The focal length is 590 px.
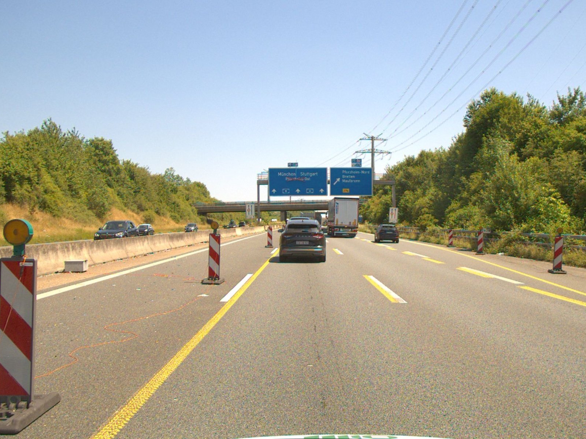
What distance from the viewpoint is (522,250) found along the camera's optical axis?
2966cm

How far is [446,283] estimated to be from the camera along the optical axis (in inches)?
599

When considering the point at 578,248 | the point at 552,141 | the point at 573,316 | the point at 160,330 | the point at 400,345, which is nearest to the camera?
the point at 400,345

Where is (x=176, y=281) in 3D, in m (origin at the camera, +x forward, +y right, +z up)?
(15.20, -2.95, -1.49)

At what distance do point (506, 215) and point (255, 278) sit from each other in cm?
2343

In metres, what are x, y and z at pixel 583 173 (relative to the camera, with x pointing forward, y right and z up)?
(33.97, 17.03, 2.59)

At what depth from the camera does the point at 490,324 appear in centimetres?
904

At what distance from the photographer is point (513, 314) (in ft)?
32.9

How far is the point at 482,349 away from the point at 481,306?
13.8 ft

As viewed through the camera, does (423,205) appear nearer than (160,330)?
No

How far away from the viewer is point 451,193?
64.7m

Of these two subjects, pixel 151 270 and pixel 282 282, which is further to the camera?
pixel 151 270

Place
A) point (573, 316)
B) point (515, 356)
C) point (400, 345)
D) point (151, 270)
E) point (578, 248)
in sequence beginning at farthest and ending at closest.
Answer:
point (578, 248) > point (151, 270) > point (573, 316) > point (400, 345) > point (515, 356)

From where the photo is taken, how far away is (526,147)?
50.7 meters

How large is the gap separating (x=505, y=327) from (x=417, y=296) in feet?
11.1

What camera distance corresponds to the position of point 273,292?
12.9m

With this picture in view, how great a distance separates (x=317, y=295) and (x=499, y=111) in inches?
2218

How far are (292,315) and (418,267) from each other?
11.7 metres

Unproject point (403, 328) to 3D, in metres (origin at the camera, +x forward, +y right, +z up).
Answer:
(8.61, 1.61, -1.53)

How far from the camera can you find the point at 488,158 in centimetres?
5046

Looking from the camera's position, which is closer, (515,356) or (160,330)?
(515,356)

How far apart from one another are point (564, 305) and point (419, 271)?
301 inches

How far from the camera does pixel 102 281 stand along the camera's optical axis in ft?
48.8
